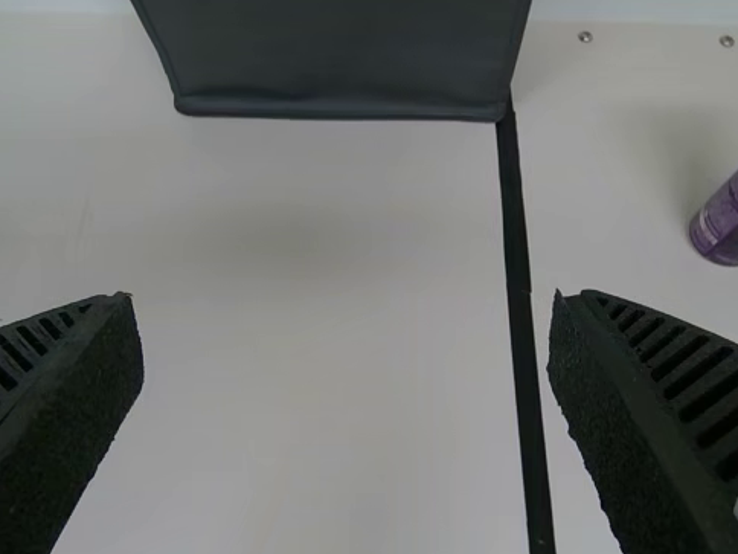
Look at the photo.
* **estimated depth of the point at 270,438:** 42.4 cm.
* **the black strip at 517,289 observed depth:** 46.9 cm.
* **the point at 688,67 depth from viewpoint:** 56.4 cm.
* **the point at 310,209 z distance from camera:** 50.1 cm.
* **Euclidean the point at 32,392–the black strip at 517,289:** 41.9 cm.
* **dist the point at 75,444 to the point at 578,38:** 60.9 cm.
